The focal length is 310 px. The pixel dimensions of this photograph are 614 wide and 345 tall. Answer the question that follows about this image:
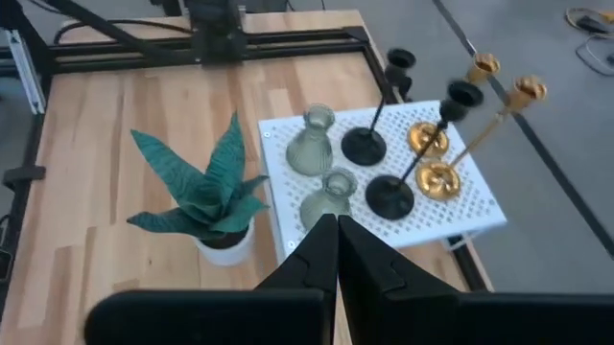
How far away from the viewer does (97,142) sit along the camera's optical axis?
615mm

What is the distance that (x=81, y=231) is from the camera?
0.53 m

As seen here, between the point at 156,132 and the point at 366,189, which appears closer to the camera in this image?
the point at 366,189

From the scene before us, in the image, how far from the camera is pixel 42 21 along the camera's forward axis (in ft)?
2.14

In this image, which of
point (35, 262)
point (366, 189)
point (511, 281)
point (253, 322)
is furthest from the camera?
point (511, 281)

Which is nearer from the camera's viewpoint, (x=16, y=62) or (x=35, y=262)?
(x=35, y=262)

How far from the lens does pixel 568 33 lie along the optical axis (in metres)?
2.52

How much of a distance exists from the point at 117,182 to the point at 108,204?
1.77 inches

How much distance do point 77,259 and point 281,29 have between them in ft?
2.26

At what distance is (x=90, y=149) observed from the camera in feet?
1.99

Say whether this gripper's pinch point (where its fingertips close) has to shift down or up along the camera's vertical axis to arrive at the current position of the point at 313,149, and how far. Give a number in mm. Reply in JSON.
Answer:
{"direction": "up", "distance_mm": 52}

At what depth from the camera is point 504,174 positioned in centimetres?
173.3

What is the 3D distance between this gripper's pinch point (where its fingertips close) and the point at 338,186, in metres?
0.24

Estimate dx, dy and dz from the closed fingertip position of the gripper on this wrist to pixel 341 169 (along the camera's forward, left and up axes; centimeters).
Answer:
(24.5, -2.7, 2.4)

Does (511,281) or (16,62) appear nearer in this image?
(16,62)

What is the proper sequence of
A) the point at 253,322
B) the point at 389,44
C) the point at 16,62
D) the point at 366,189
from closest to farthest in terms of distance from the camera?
the point at 253,322 < the point at 366,189 < the point at 16,62 < the point at 389,44

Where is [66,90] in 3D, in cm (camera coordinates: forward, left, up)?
(67.1, 52.3, 18.0)

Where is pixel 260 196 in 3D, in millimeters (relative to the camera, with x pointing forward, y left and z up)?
(592, 90, -44)

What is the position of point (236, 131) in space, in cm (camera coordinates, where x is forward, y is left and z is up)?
(41.7, 9.5, 5.6)

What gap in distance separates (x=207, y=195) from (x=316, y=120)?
0.18 meters

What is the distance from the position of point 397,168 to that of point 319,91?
1.128ft

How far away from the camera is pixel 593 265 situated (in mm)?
1524

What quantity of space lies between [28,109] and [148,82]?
0.24 meters

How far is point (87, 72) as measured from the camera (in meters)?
0.70

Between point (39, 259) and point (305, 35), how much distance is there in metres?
0.72

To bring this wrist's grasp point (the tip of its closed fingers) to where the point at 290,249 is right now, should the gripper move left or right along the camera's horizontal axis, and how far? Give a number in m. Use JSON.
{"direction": "left", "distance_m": 0.033}

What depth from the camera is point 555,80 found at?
2210 mm
